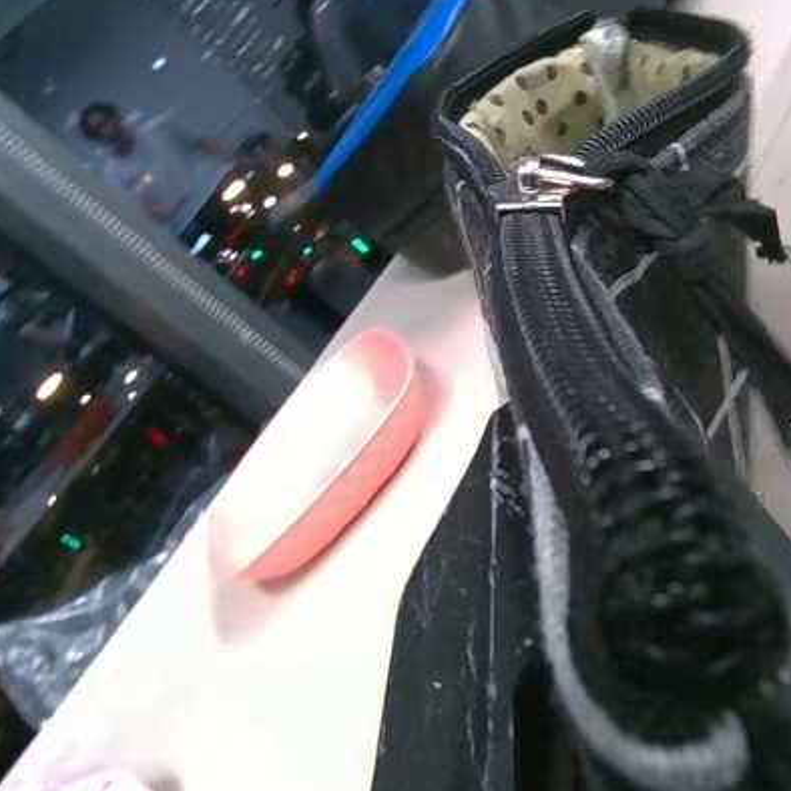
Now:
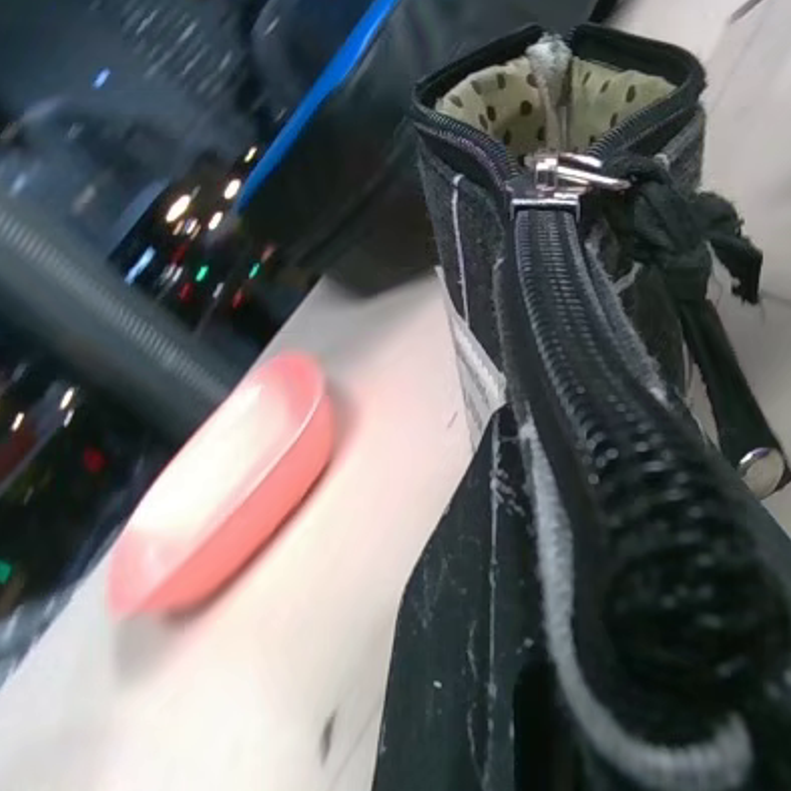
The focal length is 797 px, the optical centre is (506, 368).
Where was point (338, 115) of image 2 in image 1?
[425, 91]
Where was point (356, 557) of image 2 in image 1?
hidden
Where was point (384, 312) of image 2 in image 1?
[464, 287]
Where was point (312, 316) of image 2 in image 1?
[391, 292]
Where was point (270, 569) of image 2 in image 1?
[367, 539]
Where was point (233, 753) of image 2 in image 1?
[348, 714]
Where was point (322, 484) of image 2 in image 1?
[414, 457]
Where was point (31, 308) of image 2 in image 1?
[112, 289]
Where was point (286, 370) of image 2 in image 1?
[372, 345]
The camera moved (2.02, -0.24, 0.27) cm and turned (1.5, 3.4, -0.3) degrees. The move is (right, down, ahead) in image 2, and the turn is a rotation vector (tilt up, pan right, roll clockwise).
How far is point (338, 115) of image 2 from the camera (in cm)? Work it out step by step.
Match in image 1: (425, 91)
Lens distortion: small
Corrected for the turn = (425, 91) rotated by (-1.5, -3.4, 0.3) degrees = (379, 112)
Disparity in x = 379 - 338 = 41 px
Pixels from centre = 379 - 506 = -127 px
Depth = (focal length * move right - pixels from centre * move ahead) / disparity = (797 * 2.02 - (-127) * 0.27) / 41 = (1609.94 - (-34.29)) / 41 = 1644.23 / 41 = 40.1 cm
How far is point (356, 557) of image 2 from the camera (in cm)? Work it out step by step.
Match in image 1: hidden, so can't triangulate
Depth by eye: about 31.0 cm
